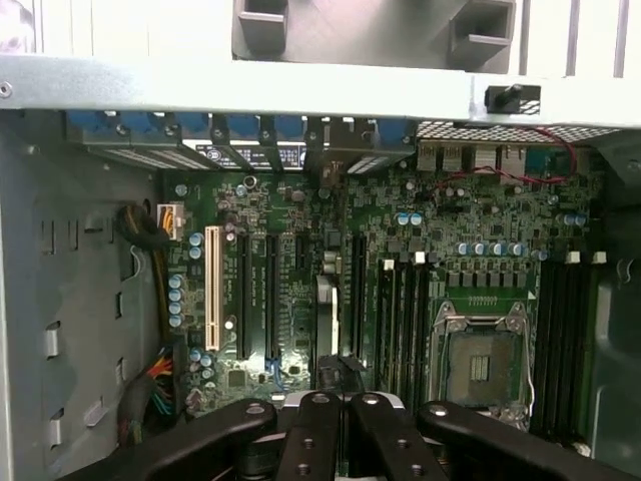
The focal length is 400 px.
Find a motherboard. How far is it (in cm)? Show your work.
Pixel: (402, 270)
Edge pixels: (170, 292), (540, 290)
Span in pixels = √((540 - 170)² + (292 - 290)²) = 370 px
Real span ≈ 27.3 cm
Distance from the camera = focal length × real span / span in pixels = 400 × 27.3 / 370 = 29.5 cm
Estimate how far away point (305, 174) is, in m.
0.28
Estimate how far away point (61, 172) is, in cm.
16.5
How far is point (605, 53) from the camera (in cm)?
31.0
